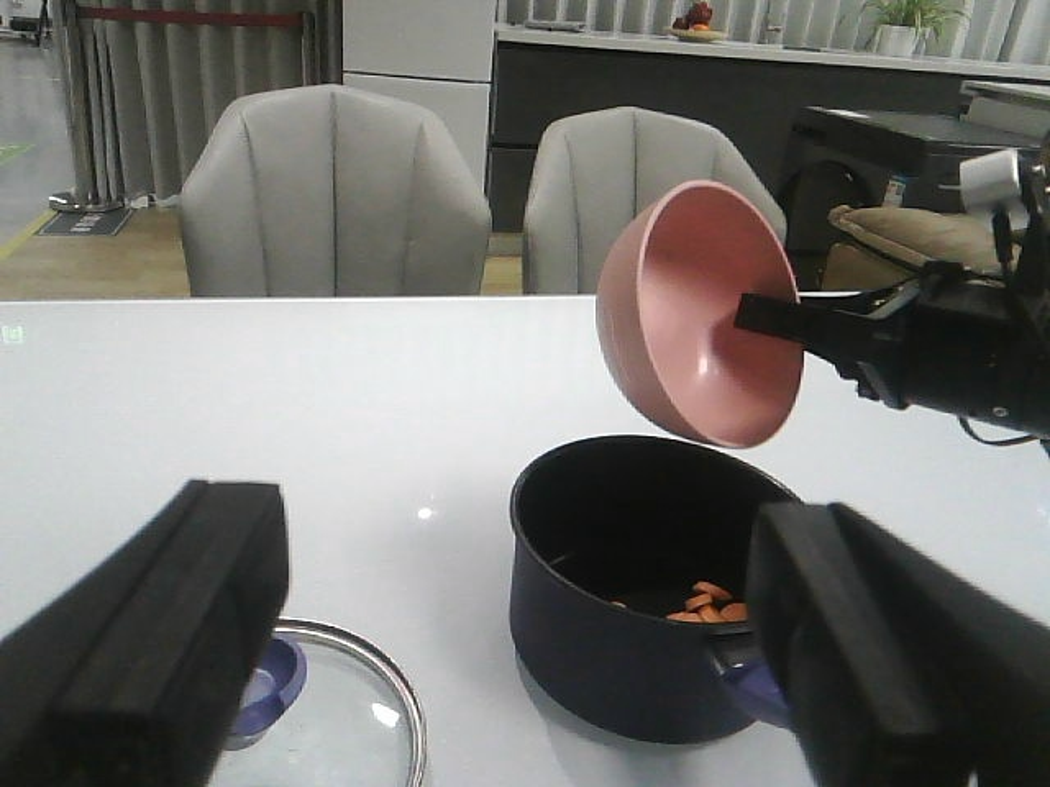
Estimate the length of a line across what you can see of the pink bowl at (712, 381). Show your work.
Physical span ≈ 13.0 cm
Opposite edges: (699, 181), (699, 440)
Apparent span = 440 - 181 = 259 px
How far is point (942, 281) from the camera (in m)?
0.385
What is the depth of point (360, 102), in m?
1.348
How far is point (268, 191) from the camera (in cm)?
128.2
